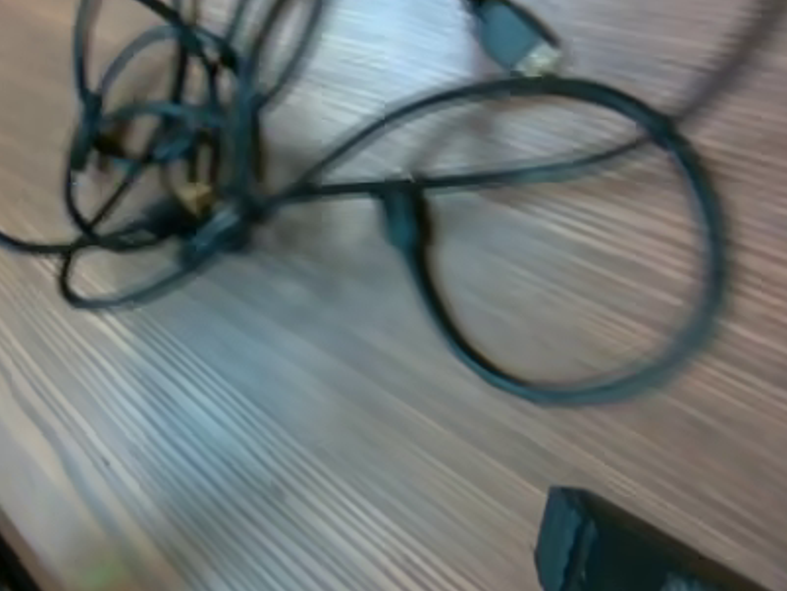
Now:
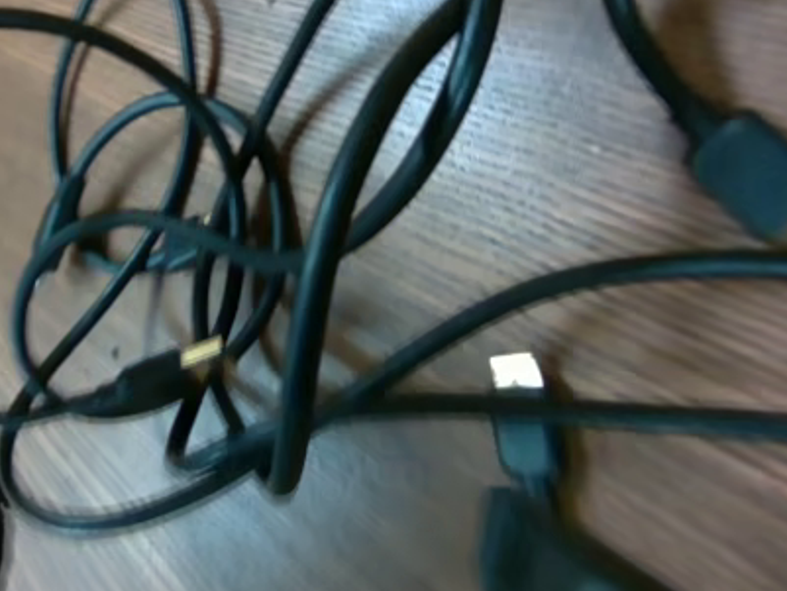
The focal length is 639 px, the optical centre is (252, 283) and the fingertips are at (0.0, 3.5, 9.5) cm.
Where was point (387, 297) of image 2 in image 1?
[311, 145]
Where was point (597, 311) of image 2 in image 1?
[433, 132]
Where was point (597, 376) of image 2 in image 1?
[437, 173]
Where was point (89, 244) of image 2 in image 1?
[109, 150]
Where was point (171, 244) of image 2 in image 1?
[170, 138]
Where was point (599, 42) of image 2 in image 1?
out of view
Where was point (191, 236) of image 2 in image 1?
[183, 116]
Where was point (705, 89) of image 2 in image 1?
out of view
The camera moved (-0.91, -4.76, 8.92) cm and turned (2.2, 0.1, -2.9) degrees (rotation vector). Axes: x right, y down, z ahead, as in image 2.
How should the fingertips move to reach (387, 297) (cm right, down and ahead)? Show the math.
In image 1: (311, 145)
Lens distortion: small
Corrected for the turn = (311, 145) rotated by (-2.2, -0.1, 2.9) degrees = (316, 174)
Parallax in y = 174 − 297 = -123 px
Pixels from centre = 174 − 283 = -109 px
Depth = (focal length × move down − pixels from centre × move ahead) ÷ parallax = (639 × (-4.76) − (-109) × 8.92) ÷ (-123) = (-3041.64 − (-972.28)) ÷ (-123) = -2069.36 ÷ (-123) = 16.8 cm
Right of the camera = (x − centre x) × depth ÷ focal length = (387 − 252) × 16.8 ÷ 639 = 3.5 cm
Down from the camera = (y − centre y) × depth ÷ focal length = (297 − 283) × 16.8 ÷ 639 = 0.4 cm
From the fingertips = (right, down, depth) − fingertips = (3.5, 0.4, 16.8) − (0.0, 3.5, 9.5) = (3.5, -3.1, 7.3) cm
Is that point where the fingertips would close? no
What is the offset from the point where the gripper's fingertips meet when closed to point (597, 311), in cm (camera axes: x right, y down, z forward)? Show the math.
In image 1: (433, 132)
Lens distortion: small
Corrected for the turn = (433, 132) rotated by (-2.2, -0.1, 2.9) degrees = (437, 167)
Parallax in x = 437 − 597 = -160 px
Pixels from centre = 437 − 252 = 185 px
Depth = (focal length × move right − pixels from centre × move ahead) ÷ parallax = (639 × (-0.91) − 185 × 8.92) ÷ (-160) = (-581.49 − 1650.2) ÷ (-160) = -2231.69 ÷ (-160) = 13.9 cm
Right of the camera = (x − centre x) × depth ÷ focal length = (597 − 252) × 13.9 ÷ 639 = 7.5 cm
Down from the camera = (y − centre y) × depth ÷ focal length = (311 − 283) × 13.9 ÷ 639 = 0.6 cm
From the fingertips = (right, down, depth) − fingertips = (7.5, 0.6, 13.9) − (0.0, 3.5, 9.5) = (7.5, -2.9, 4.4) cm
Is that point where the fingertips would close? no
